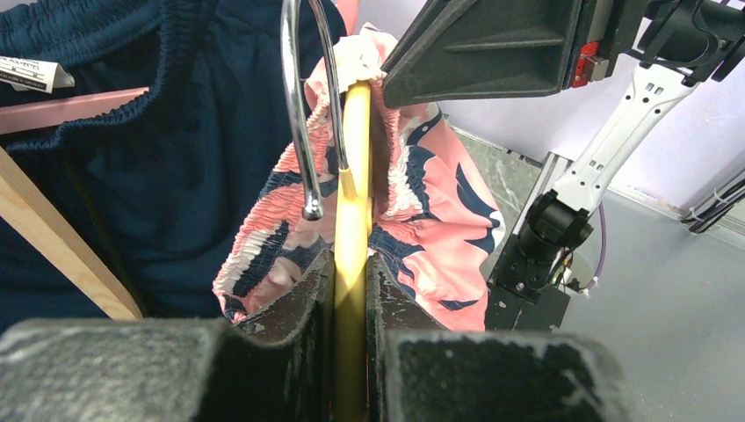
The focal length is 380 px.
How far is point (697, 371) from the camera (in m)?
0.545
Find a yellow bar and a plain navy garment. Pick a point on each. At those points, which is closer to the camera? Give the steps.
Yellow bar: at (352, 206), depth ~ 13.6 cm
Plain navy garment: at (151, 171), depth ~ 29.7 cm
Compare the depths: 13.6 < 29.7
Closer: yellow bar
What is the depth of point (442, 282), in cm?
24.0
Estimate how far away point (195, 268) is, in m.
0.379
